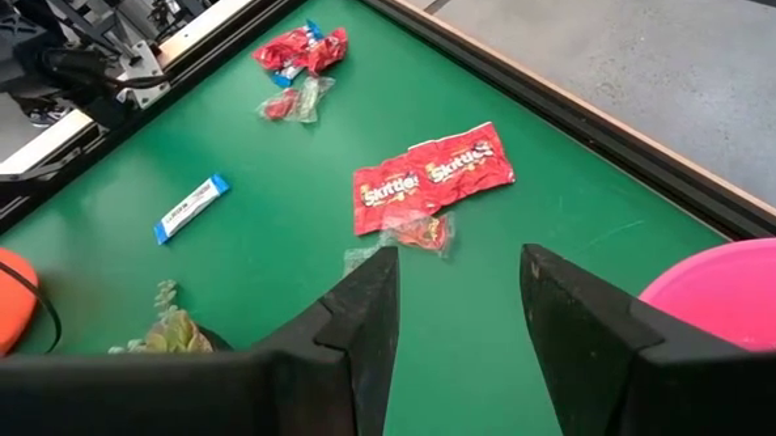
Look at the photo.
Is the red packet at 463,160 within 3 cm of the gripper's line of approach?
[A] No
[B] Yes
Answer:
[A] No
Left or right: where is the pink bowl at 751,290 relative to the jaws?
[A] right
[B] left
Answer:
[A] right
How much does the wrist need to advance for the fingertips to be even with the red packet at 463,160?
[A] 27.1 cm
[B] 51.1 cm
Answer:
[A] 27.1 cm
How far does the camera sit from the pink bowl at 751,290?
[A] 18.4 cm
[B] 9.9 cm
Answer:
[A] 18.4 cm
